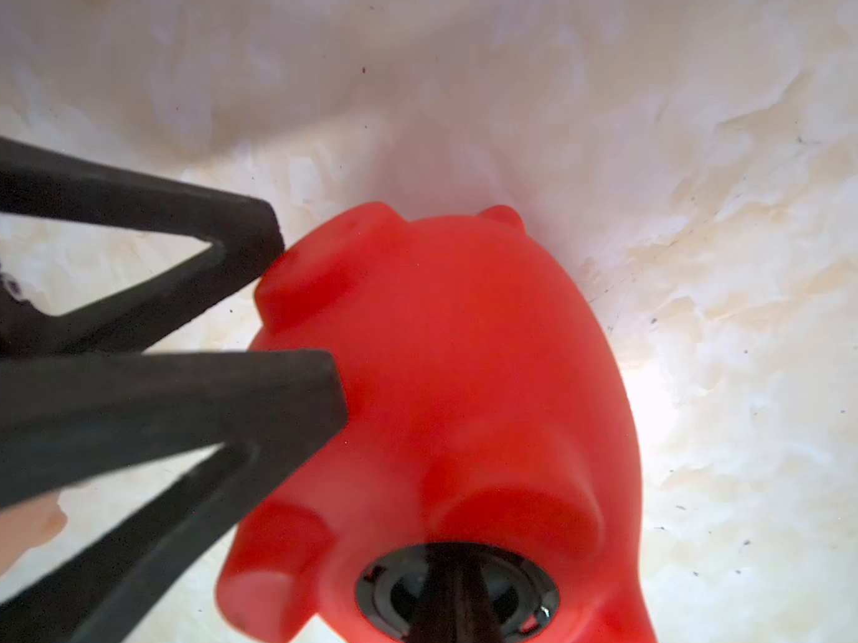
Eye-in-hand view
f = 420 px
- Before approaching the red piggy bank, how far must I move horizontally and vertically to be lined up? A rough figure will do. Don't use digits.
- one centimetre right / four centimetres up
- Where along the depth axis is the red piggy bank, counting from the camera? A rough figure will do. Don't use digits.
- seven centimetres
